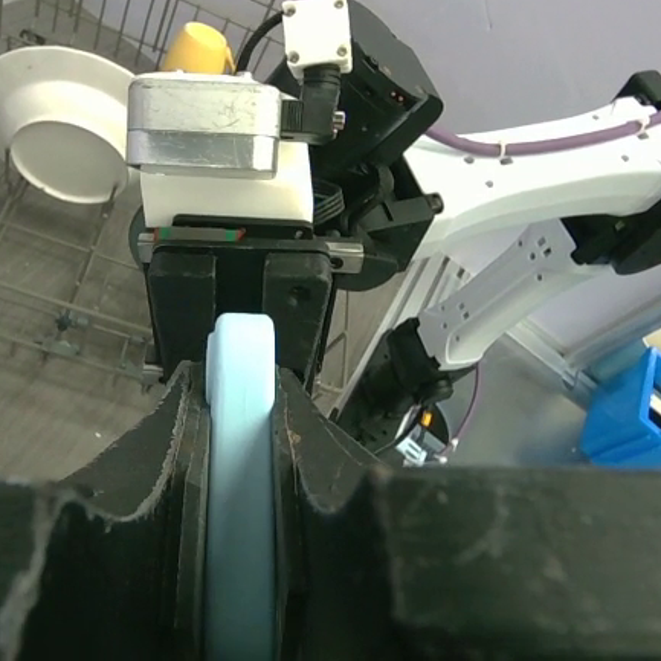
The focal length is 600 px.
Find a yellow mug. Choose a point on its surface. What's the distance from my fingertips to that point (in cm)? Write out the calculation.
Where the fingertips would meet: at (238, 371), depth ≈ 14.9 cm
Yellow mug: at (200, 49), depth ≈ 74.1 cm
Forward = object depth − fingertip depth = 74.1 − 14.9 = 59.2 cm
Right of the fingertips ≈ -6.0 cm
Down from the fingertips ≈ -32.6 cm
Total distance = √(forward² + right² + down²) = √(59.2² + (-6.0)² + (-32.6)²) = 67.8 cm
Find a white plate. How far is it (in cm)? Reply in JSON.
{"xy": [48, 103], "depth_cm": 52.9}
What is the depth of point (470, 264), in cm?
94.1
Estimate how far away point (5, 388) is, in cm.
57.1
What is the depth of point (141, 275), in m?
0.698
